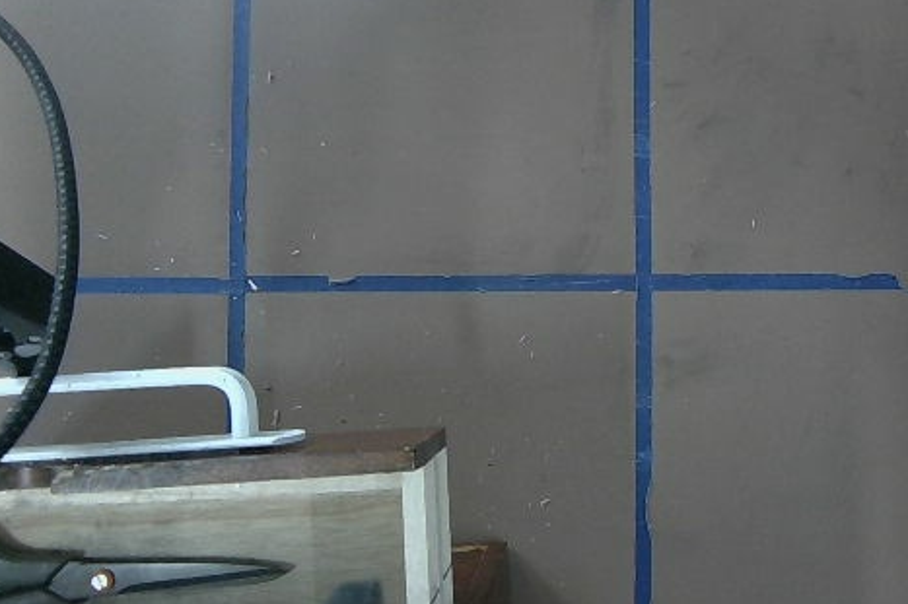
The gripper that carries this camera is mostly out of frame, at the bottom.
**Question:** Are my fingertips within 5 inches of the scissors located at (12,581)? Answer yes or no.
**Answer:** no

